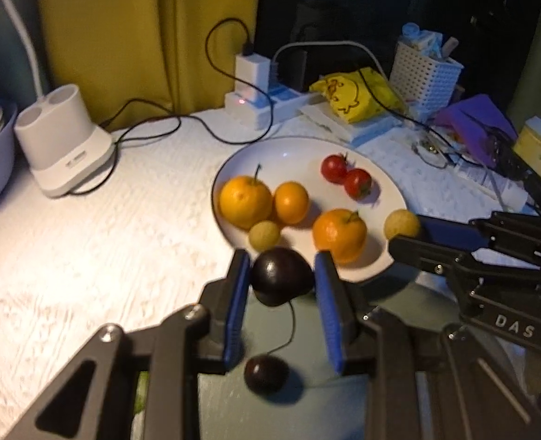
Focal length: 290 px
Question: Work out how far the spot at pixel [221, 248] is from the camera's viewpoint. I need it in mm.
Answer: 234 millimeters

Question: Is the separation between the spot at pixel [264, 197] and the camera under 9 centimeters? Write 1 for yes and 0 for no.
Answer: 0

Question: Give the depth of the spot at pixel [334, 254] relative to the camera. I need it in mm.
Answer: 210 millimeters

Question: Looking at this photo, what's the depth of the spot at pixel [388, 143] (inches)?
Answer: 14.4 inches

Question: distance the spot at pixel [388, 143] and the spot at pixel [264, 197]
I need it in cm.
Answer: 23.6 centimeters

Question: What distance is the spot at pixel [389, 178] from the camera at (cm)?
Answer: 27.0 centimeters

